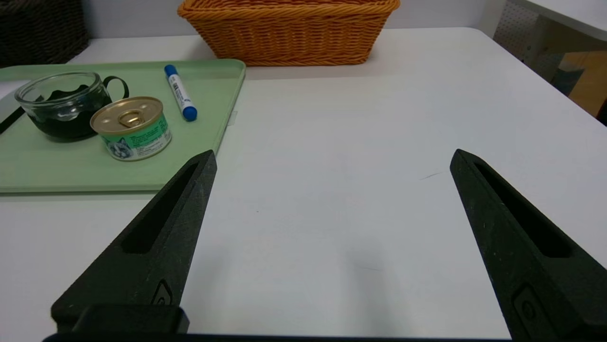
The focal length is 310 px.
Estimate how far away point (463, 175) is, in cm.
10.9
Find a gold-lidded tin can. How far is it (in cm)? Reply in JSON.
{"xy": [129, 124], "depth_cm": 28.5}
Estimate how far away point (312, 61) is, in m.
0.454
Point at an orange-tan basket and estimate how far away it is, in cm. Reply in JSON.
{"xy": [264, 32], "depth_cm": 40.9}
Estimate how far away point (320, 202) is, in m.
0.256
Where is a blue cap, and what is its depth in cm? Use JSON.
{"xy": [190, 113], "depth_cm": 34.3}
